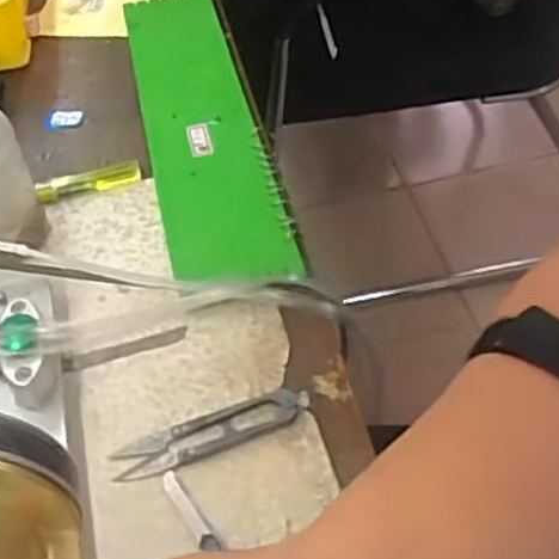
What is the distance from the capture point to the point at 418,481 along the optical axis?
31.2cm

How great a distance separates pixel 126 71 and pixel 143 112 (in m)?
0.059

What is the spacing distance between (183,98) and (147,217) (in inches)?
4.39

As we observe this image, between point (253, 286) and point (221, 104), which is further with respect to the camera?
point (221, 104)

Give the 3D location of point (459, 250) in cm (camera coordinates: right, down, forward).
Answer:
(30.2, -5.4, 142.8)

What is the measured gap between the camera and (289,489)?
44.0 centimetres

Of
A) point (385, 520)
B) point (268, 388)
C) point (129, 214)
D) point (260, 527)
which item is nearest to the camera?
point (385, 520)

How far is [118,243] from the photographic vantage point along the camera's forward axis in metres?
0.546

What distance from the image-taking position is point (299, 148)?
1356 mm

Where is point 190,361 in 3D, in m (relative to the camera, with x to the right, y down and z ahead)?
(-0.053, 0.046, 0.489)

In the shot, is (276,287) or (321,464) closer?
(321,464)

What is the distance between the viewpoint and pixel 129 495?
0.438 m

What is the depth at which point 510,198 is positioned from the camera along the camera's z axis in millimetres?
1423

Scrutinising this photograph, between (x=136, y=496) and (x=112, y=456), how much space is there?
28 millimetres

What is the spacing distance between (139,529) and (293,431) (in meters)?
0.093

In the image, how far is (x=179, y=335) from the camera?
499 millimetres

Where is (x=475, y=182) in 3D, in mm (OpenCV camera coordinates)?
(334, -170, 1423)

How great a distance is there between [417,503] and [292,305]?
205 millimetres

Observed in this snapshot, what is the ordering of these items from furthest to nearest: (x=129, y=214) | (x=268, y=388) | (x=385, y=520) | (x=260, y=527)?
(x=129, y=214)
(x=268, y=388)
(x=260, y=527)
(x=385, y=520)

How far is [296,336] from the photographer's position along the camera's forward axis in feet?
1.609

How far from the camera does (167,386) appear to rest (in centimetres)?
47.9

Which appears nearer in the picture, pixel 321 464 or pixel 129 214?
pixel 321 464

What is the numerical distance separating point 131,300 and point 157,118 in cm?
16.3
